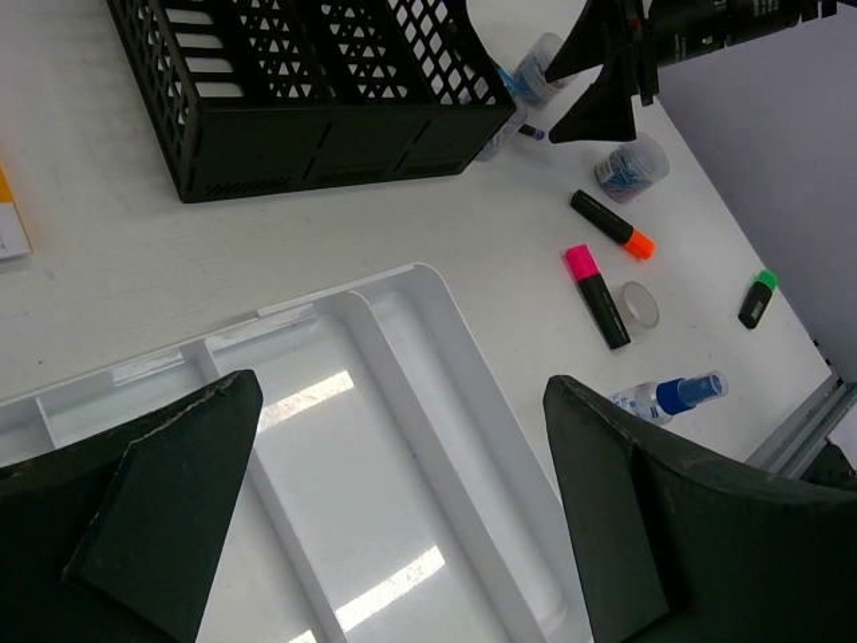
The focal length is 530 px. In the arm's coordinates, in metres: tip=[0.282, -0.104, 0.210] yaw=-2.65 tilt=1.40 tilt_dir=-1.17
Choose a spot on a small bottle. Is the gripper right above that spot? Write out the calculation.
Small bottle: pixel (656, 402)
Spot straight below the gripper: (258, 495)
Offset right in the image ~ 0.243 m
Offset up in the image ~ 0.071 m
Image right, in the arm's axes = (cos(yaw), sin(yaw)) = (cos(-2.65), sin(-2.65)) = (-0.882, -0.472)
Image up, in the arm's axes = (-sin(yaw), cos(yaw)) = (0.472, -0.882)
Move = offset right * image right + offset up * image up = 0.243 * (-0.882, -0.472) + 0.071 * (0.472, -0.882) = (-0.181, -0.177) m
Target = tip + move = (0.282, -0.104) + (-0.181, -0.177) = (0.101, -0.281) m
Length of the move = sqrt((-0.181)**2 + (-0.177)**2) = 0.253 m
Lined up (within 0.02 m)? 0.253 >= 0.02, so no
